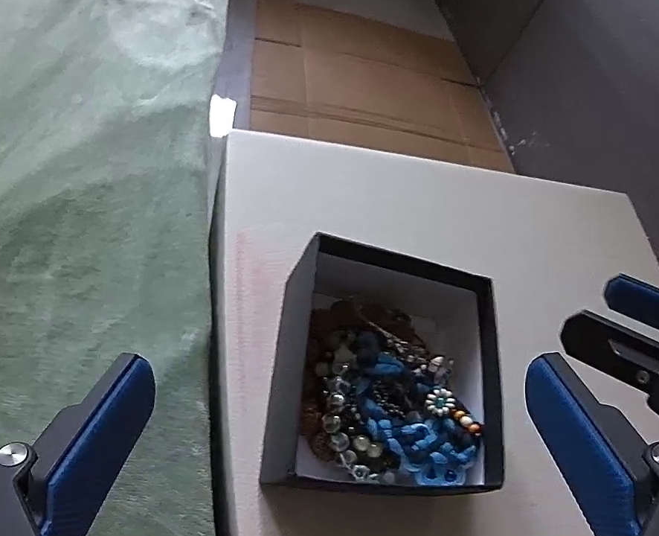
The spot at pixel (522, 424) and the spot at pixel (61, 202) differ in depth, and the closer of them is the spot at pixel (61, 202).
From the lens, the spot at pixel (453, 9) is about 137.0cm away.
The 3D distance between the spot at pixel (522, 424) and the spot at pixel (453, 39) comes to 144.0cm.
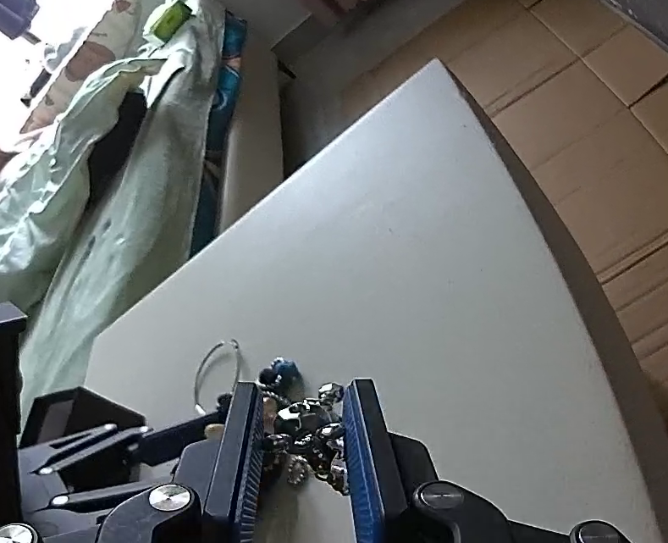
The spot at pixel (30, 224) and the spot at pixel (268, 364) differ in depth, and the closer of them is the spot at pixel (268, 364).
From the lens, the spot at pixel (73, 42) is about 188.3cm away.
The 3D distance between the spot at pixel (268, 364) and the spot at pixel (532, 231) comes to 16.7cm.
